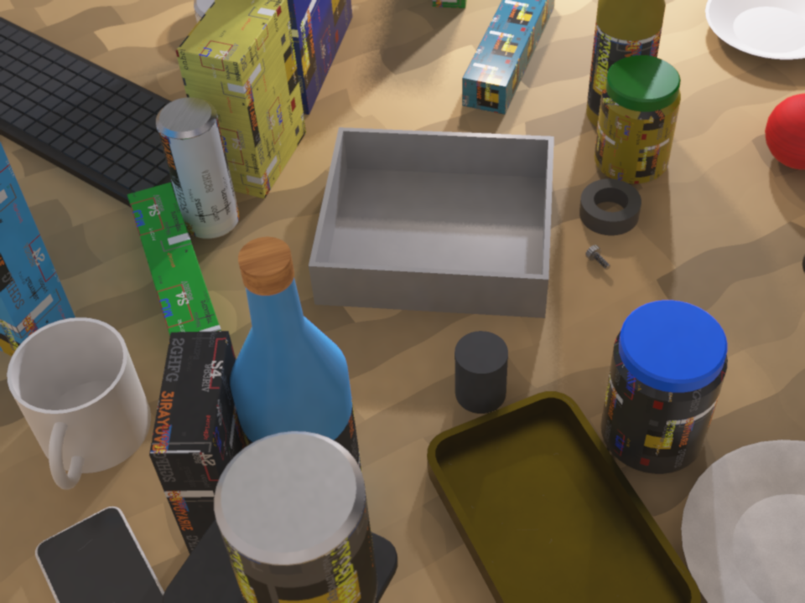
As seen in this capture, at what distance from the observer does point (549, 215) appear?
38.85 inches

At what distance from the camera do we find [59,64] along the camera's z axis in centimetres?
121.3

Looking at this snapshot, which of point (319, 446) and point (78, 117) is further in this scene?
point (78, 117)

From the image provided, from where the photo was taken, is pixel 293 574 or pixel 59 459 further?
pixel 59 459

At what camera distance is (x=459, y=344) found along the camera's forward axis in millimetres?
895

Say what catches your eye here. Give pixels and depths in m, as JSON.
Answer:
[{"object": "box", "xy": [247, 86], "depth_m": 0.990}, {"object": "can", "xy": [198, 167], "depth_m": 0.983}]

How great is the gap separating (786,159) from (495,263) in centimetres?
29.7

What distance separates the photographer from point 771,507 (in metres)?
0.849

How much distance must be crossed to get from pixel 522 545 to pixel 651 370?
6.56 inches

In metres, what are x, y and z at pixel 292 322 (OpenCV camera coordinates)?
(-0.065, 0.013, 0.663)

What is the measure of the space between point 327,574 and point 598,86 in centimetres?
69.1

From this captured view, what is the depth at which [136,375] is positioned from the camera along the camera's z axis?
2.929ft

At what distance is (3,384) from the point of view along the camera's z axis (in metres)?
0.959

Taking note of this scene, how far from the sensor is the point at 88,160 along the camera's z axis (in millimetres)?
1110

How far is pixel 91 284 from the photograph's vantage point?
1028 mm

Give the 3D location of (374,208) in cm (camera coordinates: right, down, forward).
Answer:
(-2.7, -8.9, 107.1)

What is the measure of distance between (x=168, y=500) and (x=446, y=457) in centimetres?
25.5
